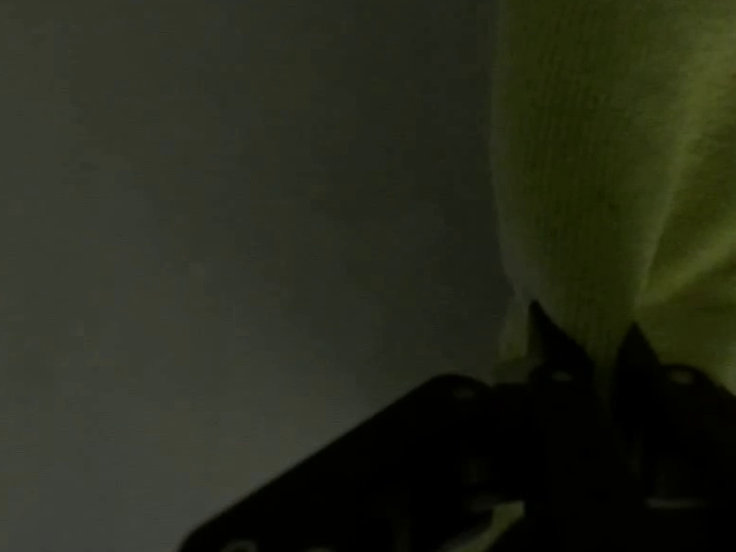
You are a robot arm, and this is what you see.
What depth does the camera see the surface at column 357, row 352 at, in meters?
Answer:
Its depth is about 0.212 m.
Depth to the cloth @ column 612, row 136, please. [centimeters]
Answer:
Roughly 14.5 cm from the viewpoint.
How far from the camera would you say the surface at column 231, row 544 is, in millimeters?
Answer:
Looks like 88 mm.
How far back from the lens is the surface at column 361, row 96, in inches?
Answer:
Around 7.0 in.
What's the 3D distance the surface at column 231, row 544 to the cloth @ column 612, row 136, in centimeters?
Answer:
Around 11.0 cm, point to point.
